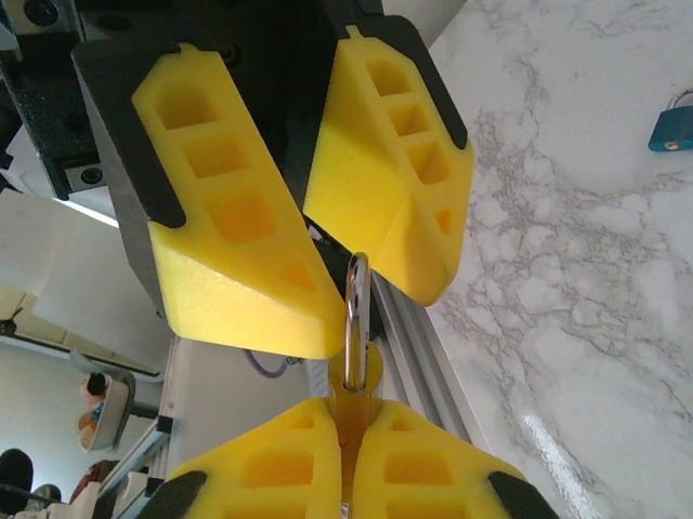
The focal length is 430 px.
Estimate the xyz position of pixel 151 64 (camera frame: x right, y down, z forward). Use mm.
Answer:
(-36, -37, 79)

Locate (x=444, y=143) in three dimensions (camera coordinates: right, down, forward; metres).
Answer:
(0.024, -0.029, 0.102)

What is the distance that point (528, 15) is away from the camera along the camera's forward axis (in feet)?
1.417

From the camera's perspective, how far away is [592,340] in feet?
0.823

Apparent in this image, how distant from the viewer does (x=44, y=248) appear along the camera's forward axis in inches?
69.13

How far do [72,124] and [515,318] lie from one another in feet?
0.915

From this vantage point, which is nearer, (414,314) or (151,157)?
(151,157)

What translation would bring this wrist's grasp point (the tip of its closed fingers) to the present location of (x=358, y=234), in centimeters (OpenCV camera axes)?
(0.3, -4.4, 2.5)

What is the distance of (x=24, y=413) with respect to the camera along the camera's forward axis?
2598 mm

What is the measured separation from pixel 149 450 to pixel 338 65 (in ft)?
2.732

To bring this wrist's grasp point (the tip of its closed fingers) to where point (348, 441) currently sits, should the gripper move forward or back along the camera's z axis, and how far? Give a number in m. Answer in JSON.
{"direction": "back", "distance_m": 0.018}

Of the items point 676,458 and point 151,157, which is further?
point 676,458

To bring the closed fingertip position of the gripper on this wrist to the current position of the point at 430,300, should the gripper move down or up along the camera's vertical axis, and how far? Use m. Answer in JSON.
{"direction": "up", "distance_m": 0.027}

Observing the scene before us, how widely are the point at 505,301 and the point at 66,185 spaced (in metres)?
0.278

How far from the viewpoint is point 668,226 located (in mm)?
244

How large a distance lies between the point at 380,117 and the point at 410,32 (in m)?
0.032

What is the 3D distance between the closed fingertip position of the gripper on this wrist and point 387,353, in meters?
0.304

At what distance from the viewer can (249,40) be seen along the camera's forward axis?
0.110 m

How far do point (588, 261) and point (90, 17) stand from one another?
0.285 meters

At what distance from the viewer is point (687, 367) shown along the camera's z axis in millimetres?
210

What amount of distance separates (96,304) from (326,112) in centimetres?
212.2

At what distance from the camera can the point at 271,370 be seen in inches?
21.75

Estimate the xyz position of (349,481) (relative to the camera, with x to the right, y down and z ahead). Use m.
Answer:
(0.001, 0.037, 0.073)

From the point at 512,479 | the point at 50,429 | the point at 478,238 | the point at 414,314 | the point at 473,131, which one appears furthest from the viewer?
the point at 50,429

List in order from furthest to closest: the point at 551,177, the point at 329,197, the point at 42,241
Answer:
the point at 42,241
the point at 551,177
the point at 329,197

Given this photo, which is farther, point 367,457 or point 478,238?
point 478,238

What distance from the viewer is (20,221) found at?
1693mm
